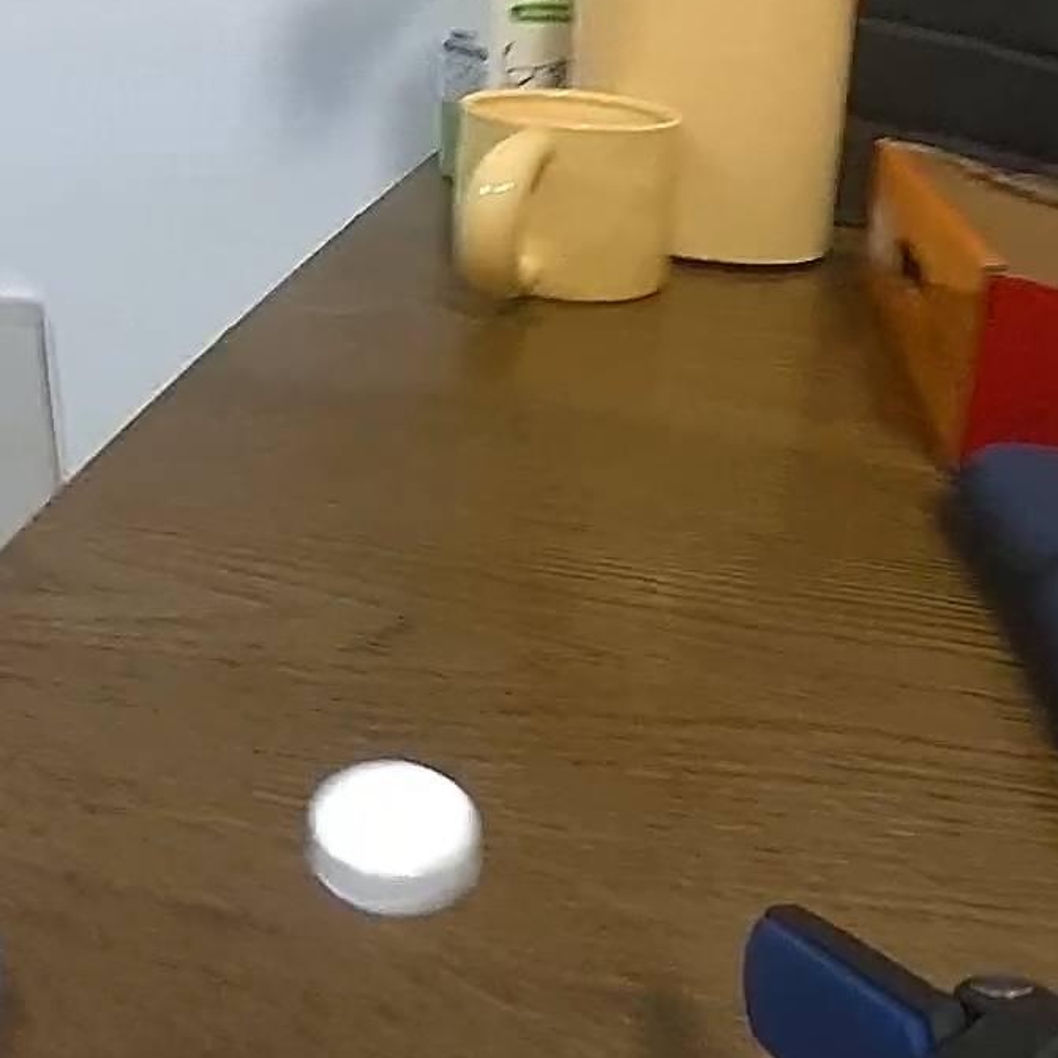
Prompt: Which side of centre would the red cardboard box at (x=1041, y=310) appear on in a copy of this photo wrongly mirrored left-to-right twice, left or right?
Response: right

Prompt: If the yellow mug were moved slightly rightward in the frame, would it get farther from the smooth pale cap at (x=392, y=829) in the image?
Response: yes

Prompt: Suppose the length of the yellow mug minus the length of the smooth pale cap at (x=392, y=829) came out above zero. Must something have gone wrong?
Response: no

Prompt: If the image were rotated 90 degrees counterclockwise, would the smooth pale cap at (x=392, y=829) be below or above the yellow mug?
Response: below

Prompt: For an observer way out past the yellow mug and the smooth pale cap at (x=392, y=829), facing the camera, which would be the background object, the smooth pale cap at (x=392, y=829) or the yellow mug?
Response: the smooth pale cap

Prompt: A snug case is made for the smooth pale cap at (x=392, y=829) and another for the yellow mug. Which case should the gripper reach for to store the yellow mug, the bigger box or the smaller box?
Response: the bigger box

